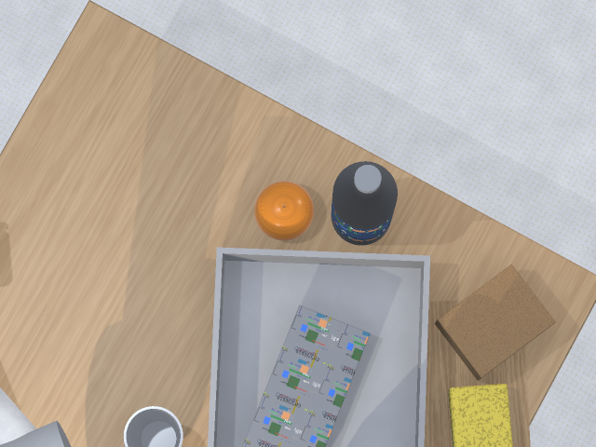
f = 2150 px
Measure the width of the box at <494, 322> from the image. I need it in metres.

0.12

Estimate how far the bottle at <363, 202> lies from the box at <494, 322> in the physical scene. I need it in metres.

0.27

